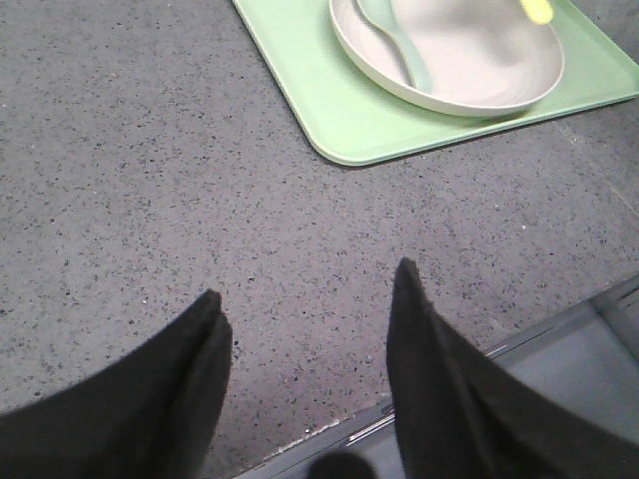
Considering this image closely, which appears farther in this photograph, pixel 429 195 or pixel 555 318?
pixel 429 195

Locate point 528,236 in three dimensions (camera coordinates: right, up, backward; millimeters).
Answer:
(158, -14, -373)

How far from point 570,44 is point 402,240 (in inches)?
13.56

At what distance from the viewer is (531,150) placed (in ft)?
1.40

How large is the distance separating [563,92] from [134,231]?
1.356ft

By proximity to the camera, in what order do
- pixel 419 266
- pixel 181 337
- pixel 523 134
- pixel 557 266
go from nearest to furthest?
pixel 181 337
pixel 419 266
pixel 557 266
pixel 523 134

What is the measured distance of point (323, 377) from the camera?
0.934 ft

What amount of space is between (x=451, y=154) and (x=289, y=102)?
0.14m

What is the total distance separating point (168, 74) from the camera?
1.307 feet

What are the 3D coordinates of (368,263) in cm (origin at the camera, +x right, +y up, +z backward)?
(3.3, -3.2, -33.3)

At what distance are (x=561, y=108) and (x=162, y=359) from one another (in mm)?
473

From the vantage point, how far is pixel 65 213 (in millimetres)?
313

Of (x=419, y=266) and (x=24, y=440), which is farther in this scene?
(x=419, y=266)

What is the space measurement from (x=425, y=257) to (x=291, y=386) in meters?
0.13

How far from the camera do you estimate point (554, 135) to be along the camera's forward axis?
0.45 m

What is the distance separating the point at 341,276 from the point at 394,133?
14.4 centimetres

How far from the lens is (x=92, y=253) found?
30.1 centimetres

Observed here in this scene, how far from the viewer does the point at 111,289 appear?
29.1cm

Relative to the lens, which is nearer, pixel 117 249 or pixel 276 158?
pixel 117 249

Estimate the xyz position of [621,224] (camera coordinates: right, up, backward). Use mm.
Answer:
(243, -5, -398)

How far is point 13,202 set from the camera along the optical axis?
311mm

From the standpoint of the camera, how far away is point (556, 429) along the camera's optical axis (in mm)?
68

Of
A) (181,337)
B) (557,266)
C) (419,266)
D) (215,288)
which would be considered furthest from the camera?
(557,266)
